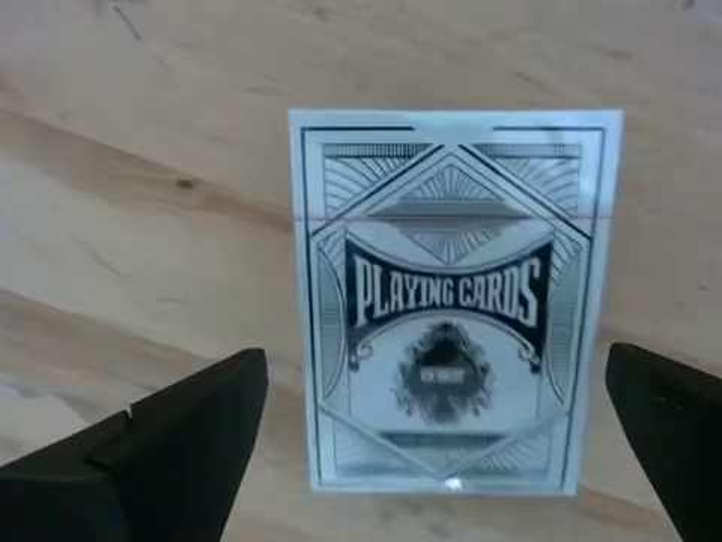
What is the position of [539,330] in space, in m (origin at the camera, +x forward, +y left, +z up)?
(0.104, -0.039, -0.013)

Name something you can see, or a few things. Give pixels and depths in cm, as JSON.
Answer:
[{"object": "white playing-card box", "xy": [453, 301], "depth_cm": 10.5}]

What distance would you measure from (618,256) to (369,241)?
62 millimetres

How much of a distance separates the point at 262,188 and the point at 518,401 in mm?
80

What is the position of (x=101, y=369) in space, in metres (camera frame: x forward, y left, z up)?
(0.143, 0.074, -0.028)

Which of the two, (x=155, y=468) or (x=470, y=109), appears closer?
(x=155, y=468)

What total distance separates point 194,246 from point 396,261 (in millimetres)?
57

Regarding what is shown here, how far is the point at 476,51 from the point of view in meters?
0.109

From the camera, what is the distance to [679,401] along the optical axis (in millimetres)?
79

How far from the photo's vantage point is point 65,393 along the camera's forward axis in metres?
0.147

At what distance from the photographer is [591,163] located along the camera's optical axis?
9.4 centimetres

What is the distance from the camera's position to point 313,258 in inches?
4.24

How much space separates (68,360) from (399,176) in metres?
0.112

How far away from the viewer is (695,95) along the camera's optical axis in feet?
0.342

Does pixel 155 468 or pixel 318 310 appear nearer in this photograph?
pixel 155 468

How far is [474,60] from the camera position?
109mm

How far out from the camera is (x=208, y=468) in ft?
0.270
